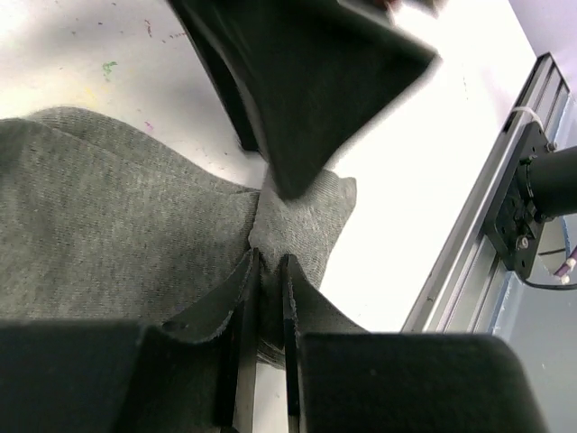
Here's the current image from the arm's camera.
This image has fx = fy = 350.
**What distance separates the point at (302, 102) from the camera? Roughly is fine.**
Approximately 0.12 m.

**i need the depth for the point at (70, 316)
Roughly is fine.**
Approximately 0.13 m.

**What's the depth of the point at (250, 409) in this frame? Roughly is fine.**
The camera is 0.11 m from the point at (250, 409).

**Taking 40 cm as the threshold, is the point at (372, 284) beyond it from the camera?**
No.

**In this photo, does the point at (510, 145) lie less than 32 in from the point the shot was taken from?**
Yes.

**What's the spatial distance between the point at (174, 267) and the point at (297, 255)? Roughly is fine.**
About 0.05 m apart.

